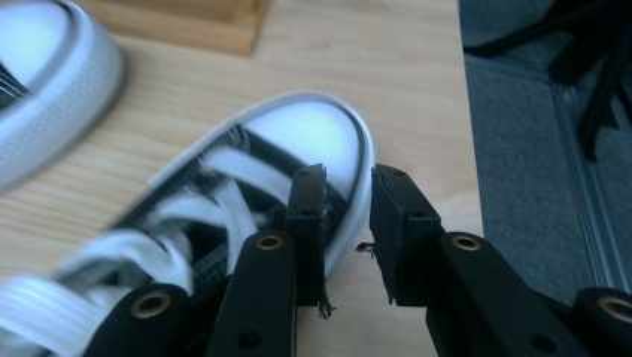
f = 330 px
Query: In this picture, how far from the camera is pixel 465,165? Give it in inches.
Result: 8.0 in
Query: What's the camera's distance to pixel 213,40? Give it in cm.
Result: 22.8 cm
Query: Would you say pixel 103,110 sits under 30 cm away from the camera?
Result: Yes
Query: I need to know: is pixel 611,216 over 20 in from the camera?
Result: Yes
